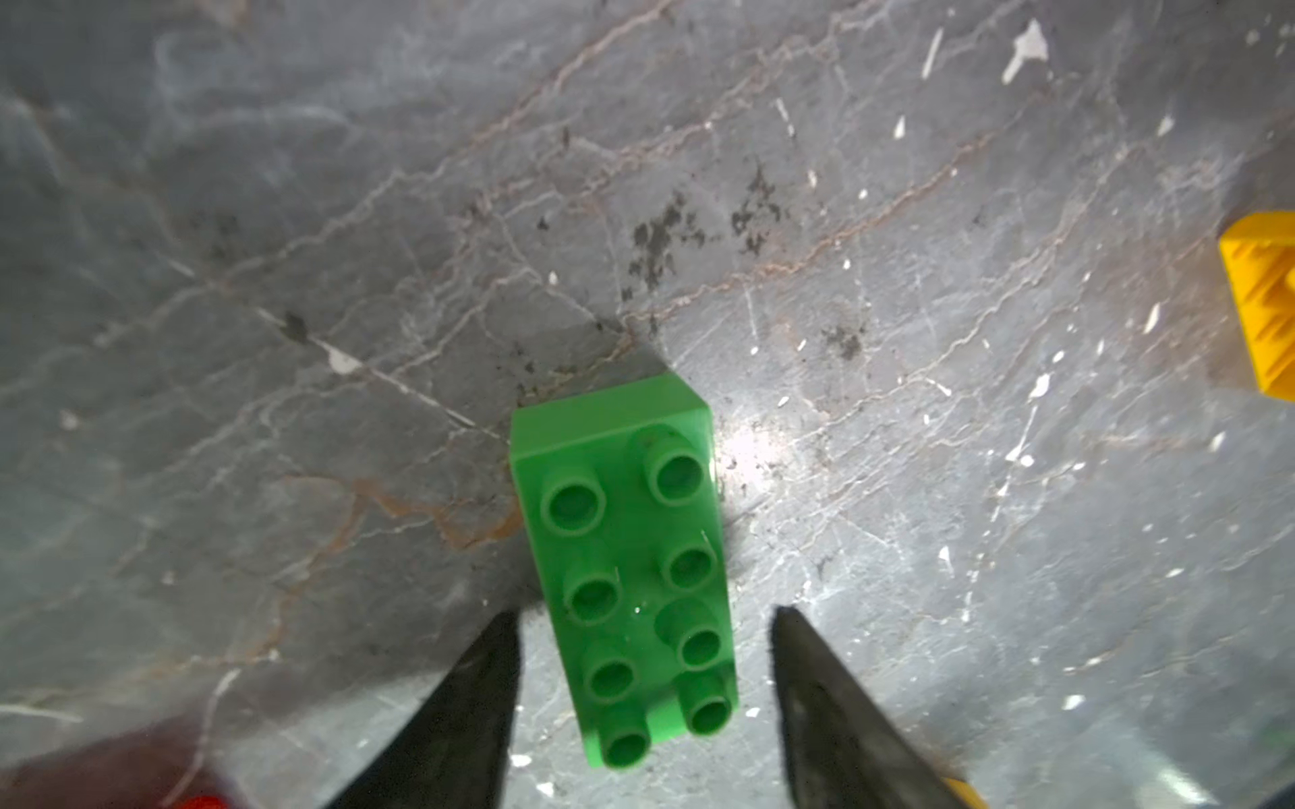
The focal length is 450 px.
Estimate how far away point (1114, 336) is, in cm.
11.8
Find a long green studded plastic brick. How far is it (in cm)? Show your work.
Location: (614, 476)
Endpoints: (544, 595), (721, 553)
Size in pixels = sqrt((721 - 544)^2 + (595 - 553)^2) = 182 px
Actual size: about 2.9 cm
Distance = focal length * actual size / size in pixels = 450 * 2.9 / 182 = 7.2 cm
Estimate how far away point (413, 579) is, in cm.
8.7
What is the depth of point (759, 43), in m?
0.076
